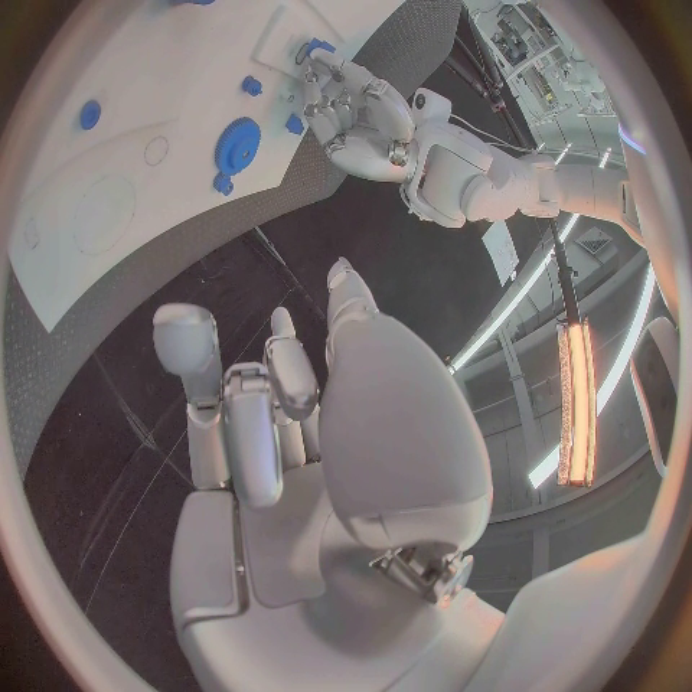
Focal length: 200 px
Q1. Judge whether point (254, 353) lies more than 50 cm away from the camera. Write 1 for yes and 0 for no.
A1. 1

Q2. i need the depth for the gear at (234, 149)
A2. Depth: 15.2 cm.

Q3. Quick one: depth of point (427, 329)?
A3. 108.8 cm or so.

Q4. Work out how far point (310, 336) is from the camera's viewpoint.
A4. 100.1 cm from the camera.

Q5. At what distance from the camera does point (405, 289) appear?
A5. It's roughly 102.0 cm from the lens.

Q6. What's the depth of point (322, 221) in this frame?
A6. 92.7 cm, roughly.

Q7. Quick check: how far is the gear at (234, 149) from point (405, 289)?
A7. Straight line: 99.4 cm.

